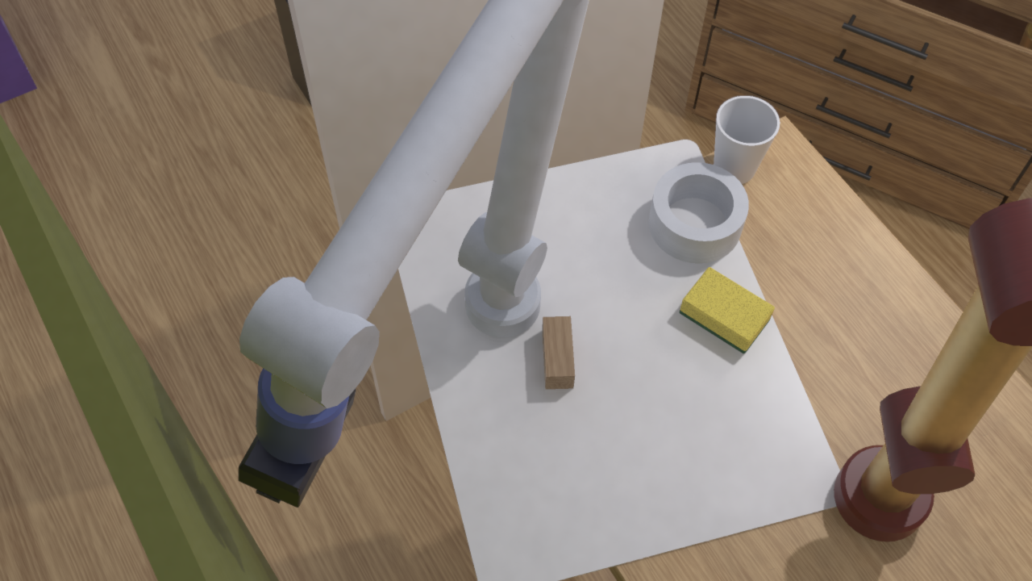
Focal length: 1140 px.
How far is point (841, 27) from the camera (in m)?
2.09
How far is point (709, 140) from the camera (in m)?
2.55
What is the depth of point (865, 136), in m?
2.38
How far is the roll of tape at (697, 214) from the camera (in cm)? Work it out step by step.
True span ≈ 12.0 cm
Edges: (687, 262), (709, 164)
Apparent span = √((709 − 687)² + (262 − 164)²) = 100 px
Depth = focal length × true span ÷ apparent span = 1140 × 12.0 ÷ 100 = 136.8 cm
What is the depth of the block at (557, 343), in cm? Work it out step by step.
True span ≈ 8.0 cm
Edges: (556, 317), (560, 388)
Apparent span = √((560 − 556)² + (388 − 317)²) = 71 px
Depth = focal length × true span ÷ apparent span = 1140 × 8.0 ÷ 71 = 128.5 cm
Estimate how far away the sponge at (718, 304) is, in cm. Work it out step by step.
True span ≈ 9.0 cm
Edges: (692, 287), (760, 331)
Apparent span = √((760 − 692)² + (331 − 287)²) = 81 px
Depth = focal length × true span ÷ apparent span = 1140 × 9.0 ÷ 81 = 126.7 cm
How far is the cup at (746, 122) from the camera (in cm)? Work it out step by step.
True span ≈ 9.1 cm
Edges: (722, 167), (760, 99)
Apparent span = √((760 − 722)² + (167 − 99)²) = 78 px
Depth = focal length × true span ÷ apparent span = 1140 × 9.1 ÷ 78 = 133.0 cm
